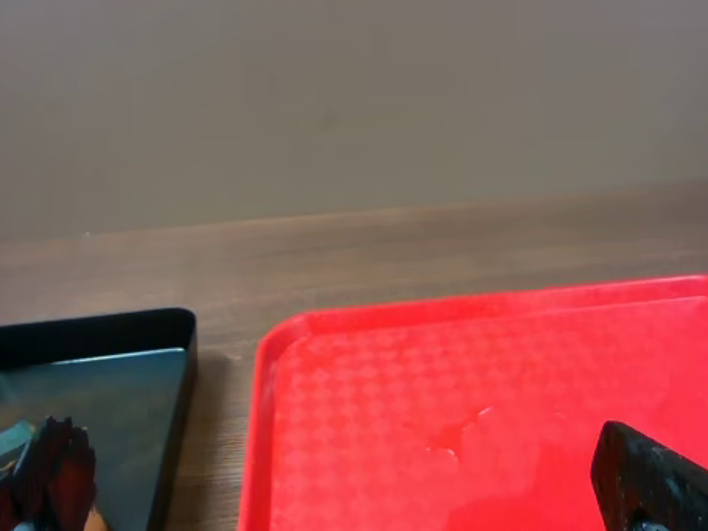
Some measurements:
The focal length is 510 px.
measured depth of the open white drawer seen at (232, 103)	Not in view.
measured distance the red tray seen at (528, 411) to point (212, 444)	200 mm.
